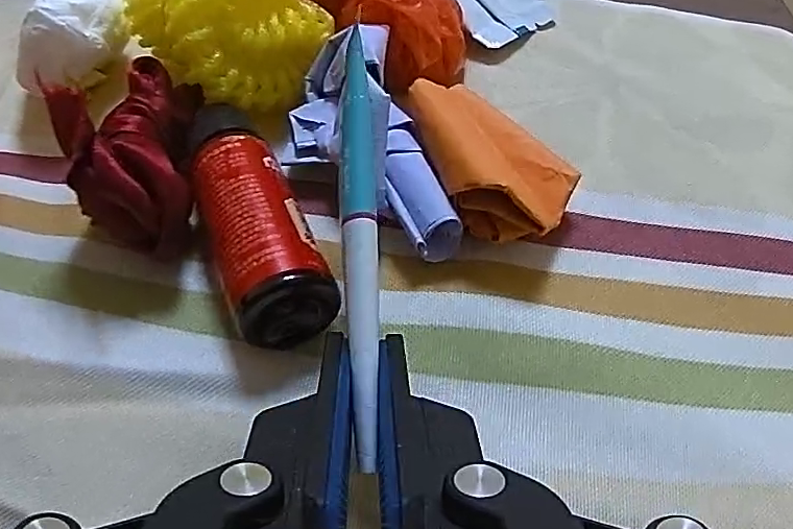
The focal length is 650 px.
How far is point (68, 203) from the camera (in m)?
0.178
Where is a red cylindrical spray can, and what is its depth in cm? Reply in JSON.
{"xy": [256, 234], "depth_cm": 13.7}
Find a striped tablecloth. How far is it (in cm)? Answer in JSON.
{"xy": [626, 109], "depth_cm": 19.6}
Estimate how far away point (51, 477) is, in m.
0.119
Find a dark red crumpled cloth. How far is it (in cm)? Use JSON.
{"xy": [136, 171], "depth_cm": 15.1}
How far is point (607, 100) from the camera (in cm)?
19.9
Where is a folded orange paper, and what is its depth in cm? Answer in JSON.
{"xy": [496, 166], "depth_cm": 14.8}
